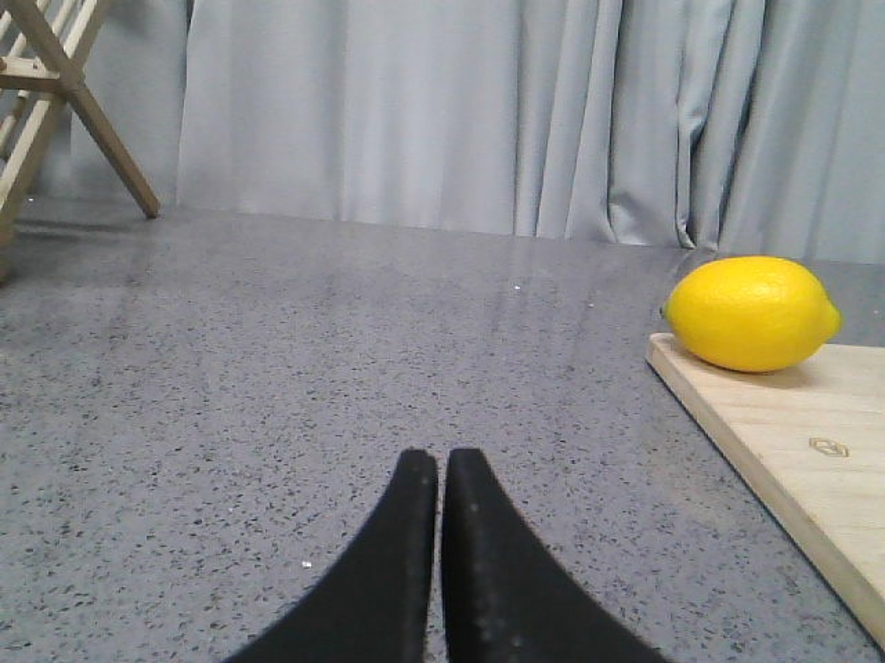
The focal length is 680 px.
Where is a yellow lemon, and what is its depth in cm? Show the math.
Position in the image: (754, 314)
Edges: (718, 260), (783, 366)
Size in the image = √((783 - 718)² + (366 - 260)²) = 124 px
Physical size ≈ 6.8 cm
Distance = focal length · physical size / size in the image = 680 · 6.8 / 124 = 37.3 cm
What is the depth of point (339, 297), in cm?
52.1
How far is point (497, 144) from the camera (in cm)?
74.3
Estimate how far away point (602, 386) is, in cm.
40.8
